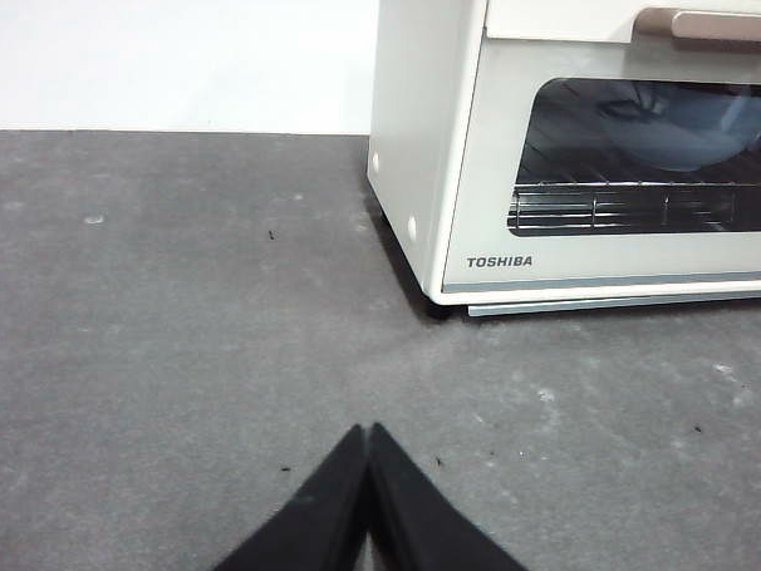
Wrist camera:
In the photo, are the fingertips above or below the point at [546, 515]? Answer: above
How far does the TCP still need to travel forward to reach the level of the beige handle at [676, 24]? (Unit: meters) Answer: 0.175 m
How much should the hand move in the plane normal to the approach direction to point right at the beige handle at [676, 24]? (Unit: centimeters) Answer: right: 13.5 cm / up: 9.8 cm
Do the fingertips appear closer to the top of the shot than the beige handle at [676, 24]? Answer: no
